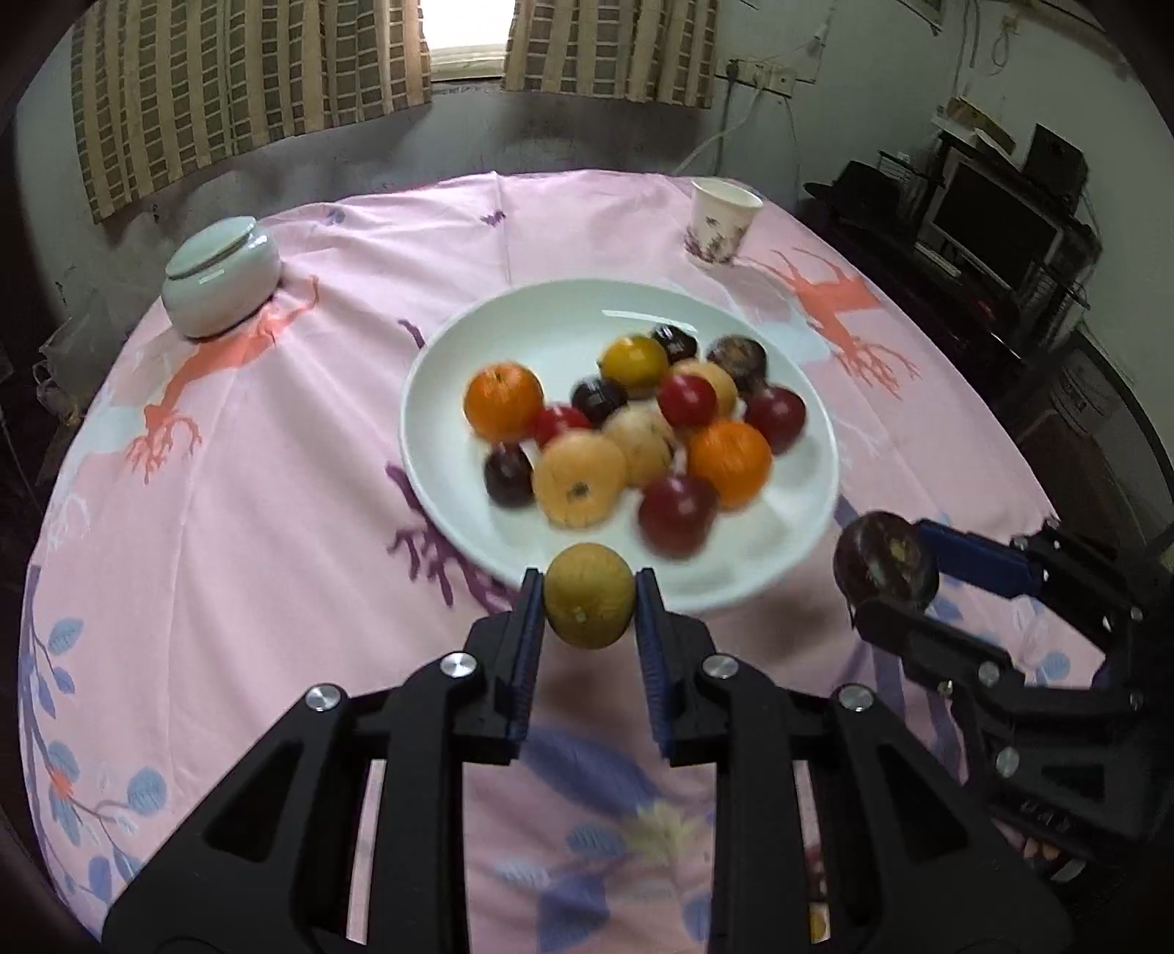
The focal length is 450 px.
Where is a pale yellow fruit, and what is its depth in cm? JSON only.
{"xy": [588, 591], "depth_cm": 11.0}
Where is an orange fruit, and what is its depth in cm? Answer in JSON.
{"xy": [503, 395], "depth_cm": 23.3}
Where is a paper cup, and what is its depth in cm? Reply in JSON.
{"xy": [723, 207], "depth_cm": 35.4}
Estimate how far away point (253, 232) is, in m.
0.308
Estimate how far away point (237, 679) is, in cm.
15.5
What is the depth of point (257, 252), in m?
0.309
